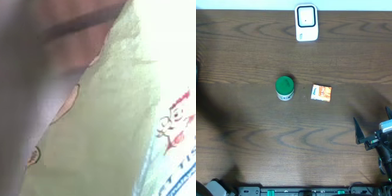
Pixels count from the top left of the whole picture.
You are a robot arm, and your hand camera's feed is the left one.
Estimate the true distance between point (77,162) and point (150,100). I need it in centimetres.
2.0 centimetres.
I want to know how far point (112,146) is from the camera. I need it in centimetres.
7.5 centimetres.
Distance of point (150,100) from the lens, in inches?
3.2 inches.
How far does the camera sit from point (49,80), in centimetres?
31.7 centimetres.
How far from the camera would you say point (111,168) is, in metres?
0.073 metres.
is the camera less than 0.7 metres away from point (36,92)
Yes.
